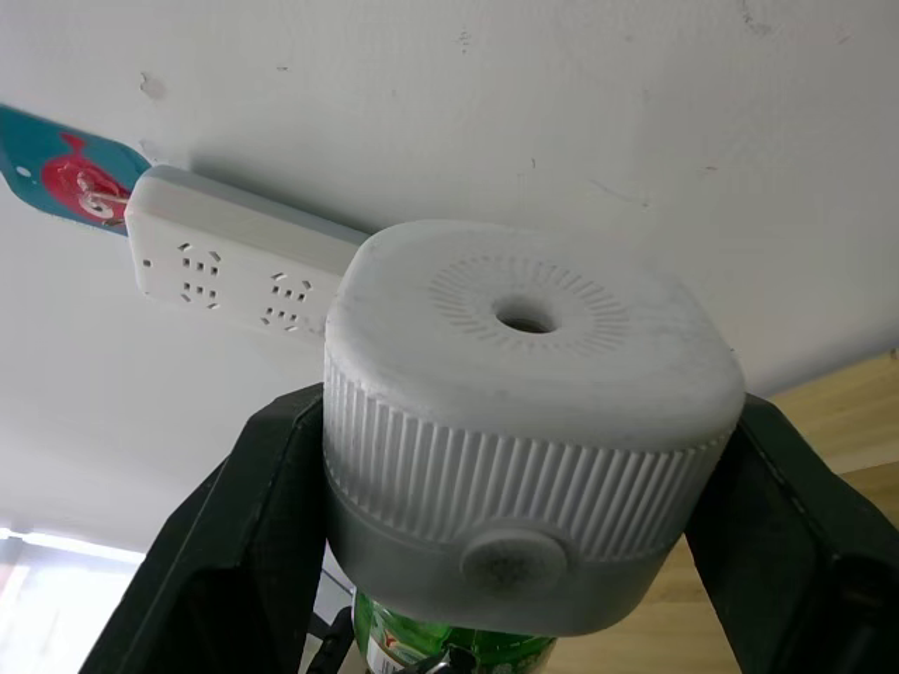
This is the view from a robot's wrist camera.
Query: Please work out how wide the heater is.
Result: Approximately 2.0 in.
Query: Can you measure the green bottle to the heater?
Result: Approximately 2.0 in.
Query: Work out how far the green bottle is from the camera's viewpoint.
Result: Approximately 3.5 in.
